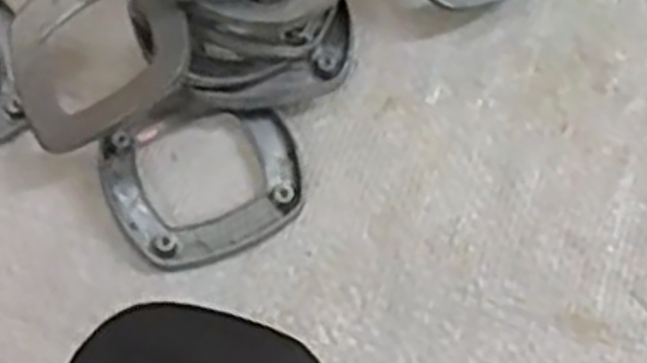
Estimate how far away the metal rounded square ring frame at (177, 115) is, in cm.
34.2
